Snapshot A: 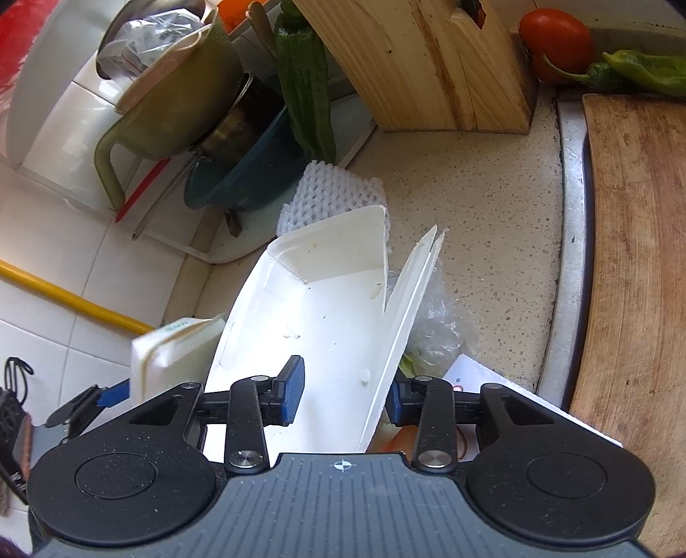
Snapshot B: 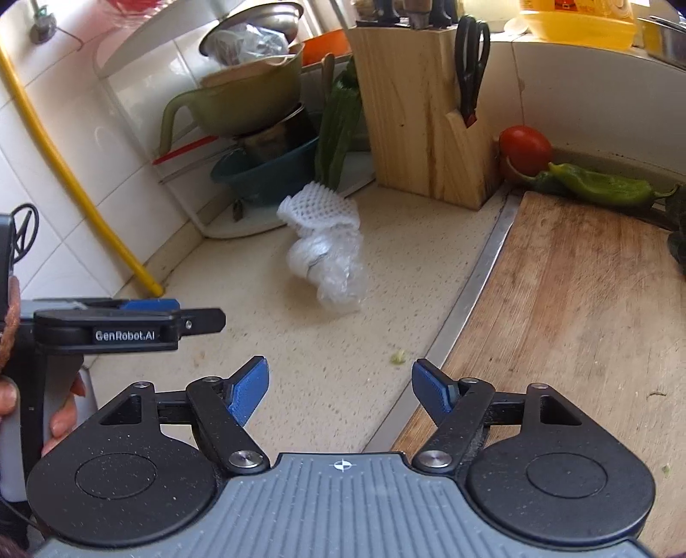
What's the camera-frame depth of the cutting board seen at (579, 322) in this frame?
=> 17.9 centimetres.
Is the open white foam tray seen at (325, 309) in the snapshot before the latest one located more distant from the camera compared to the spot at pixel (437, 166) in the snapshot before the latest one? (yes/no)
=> no
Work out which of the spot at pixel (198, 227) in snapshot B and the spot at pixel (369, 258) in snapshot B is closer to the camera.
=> The spot at pixel (369, 258) in snapshot B is nearer.
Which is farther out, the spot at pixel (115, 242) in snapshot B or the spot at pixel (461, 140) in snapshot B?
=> the spot at pixel (115, 242) in snapshot B
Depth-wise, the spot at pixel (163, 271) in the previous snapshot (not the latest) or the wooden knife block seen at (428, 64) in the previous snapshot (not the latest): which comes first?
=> It's the wooden knife block seen at (428, 64) in the previous snapshot (not the latest).
